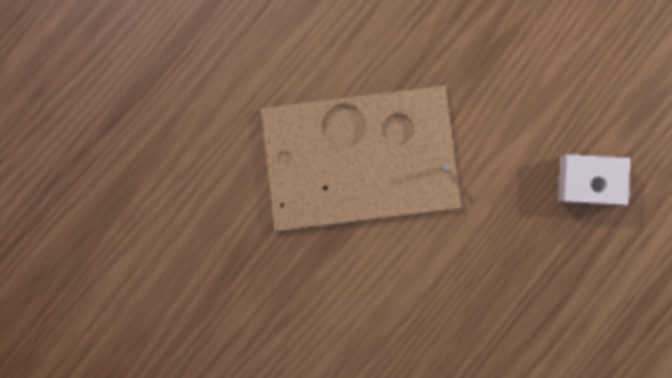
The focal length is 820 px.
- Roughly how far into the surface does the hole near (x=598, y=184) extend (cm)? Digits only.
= 1.8
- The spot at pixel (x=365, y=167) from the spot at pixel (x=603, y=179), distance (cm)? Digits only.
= 23.5
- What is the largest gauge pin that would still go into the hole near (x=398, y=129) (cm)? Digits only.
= 3.2
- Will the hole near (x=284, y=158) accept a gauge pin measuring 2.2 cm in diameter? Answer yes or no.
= no
